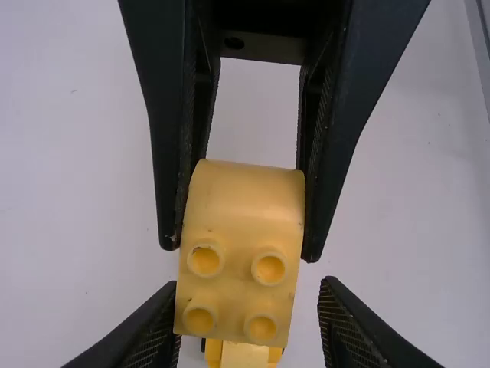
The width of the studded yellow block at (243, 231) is 31 mm.
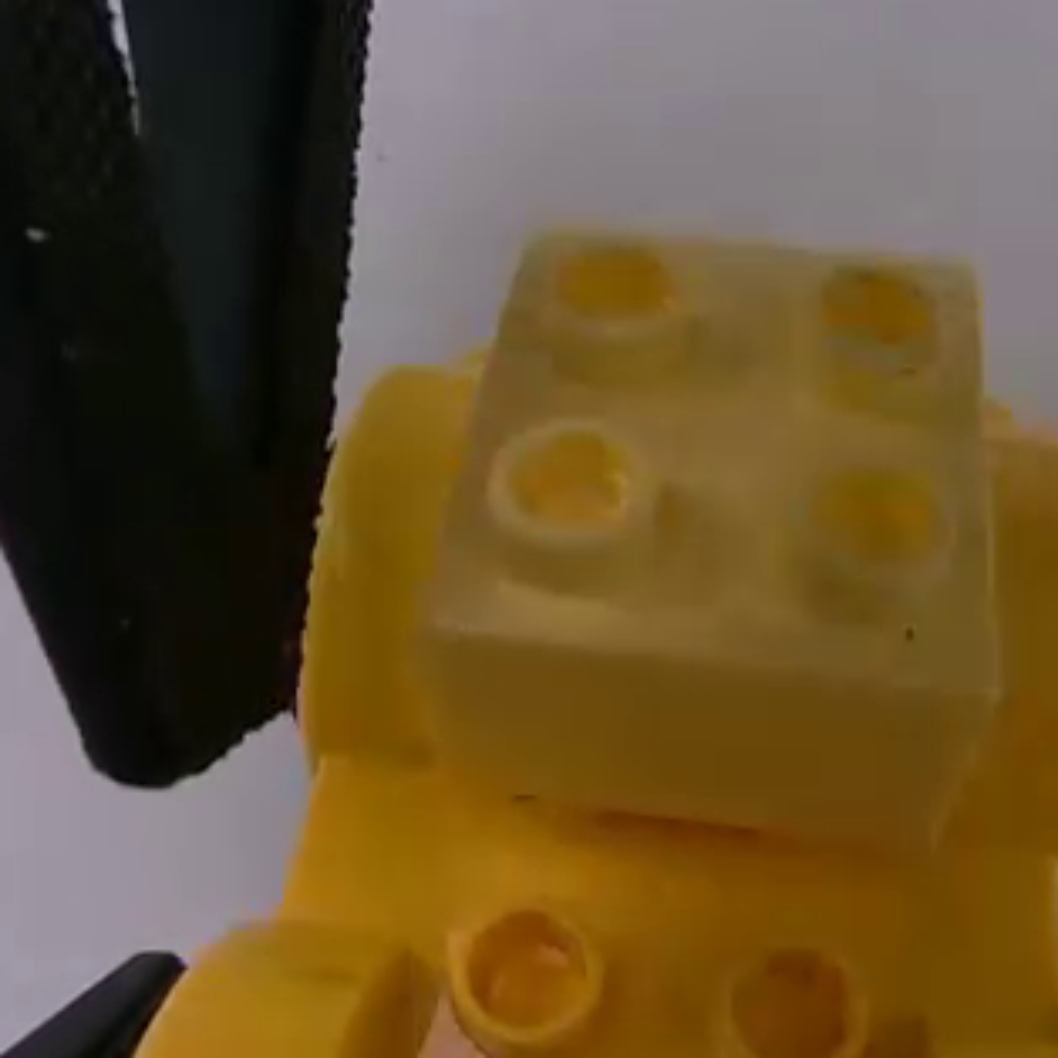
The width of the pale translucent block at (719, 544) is 32 mm.
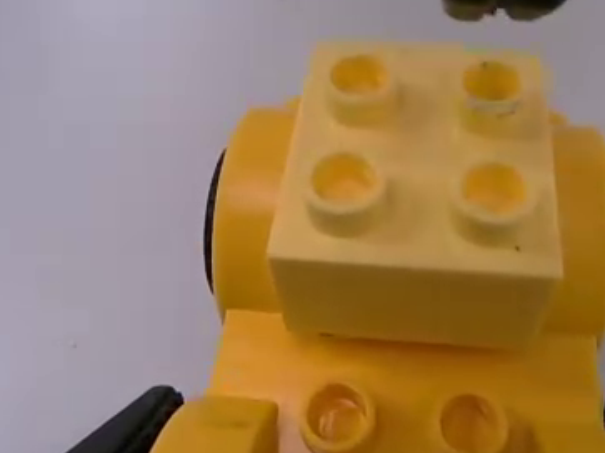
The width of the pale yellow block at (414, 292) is 32 mm.
